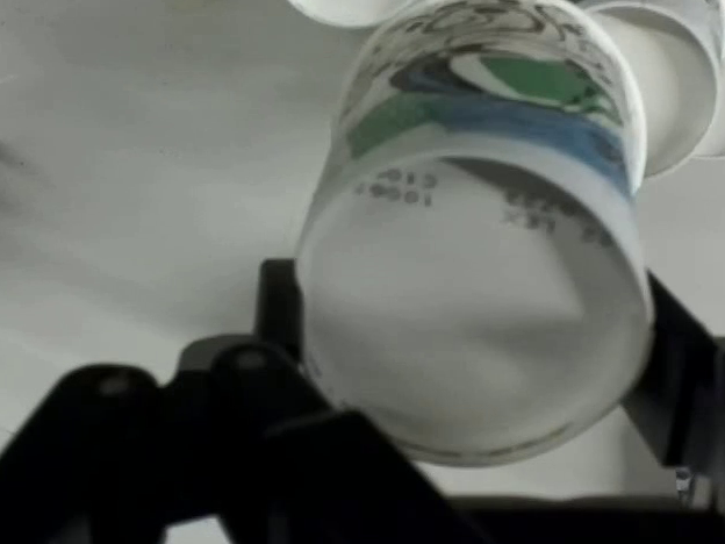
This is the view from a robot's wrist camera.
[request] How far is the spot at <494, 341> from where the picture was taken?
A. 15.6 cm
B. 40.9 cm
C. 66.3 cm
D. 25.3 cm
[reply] A. 15.6 cm
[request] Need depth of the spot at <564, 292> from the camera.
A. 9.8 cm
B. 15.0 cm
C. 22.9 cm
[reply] B. 15.0 cm
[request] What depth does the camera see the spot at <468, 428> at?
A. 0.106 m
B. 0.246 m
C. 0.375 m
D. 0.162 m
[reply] D. 0.162 m
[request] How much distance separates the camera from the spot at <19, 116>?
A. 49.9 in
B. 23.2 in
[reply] B. 23.2 in
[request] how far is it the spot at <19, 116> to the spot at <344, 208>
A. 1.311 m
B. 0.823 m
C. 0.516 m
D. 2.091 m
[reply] C. 0.516 m
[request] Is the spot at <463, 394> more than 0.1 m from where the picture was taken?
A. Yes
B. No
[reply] A. Yes
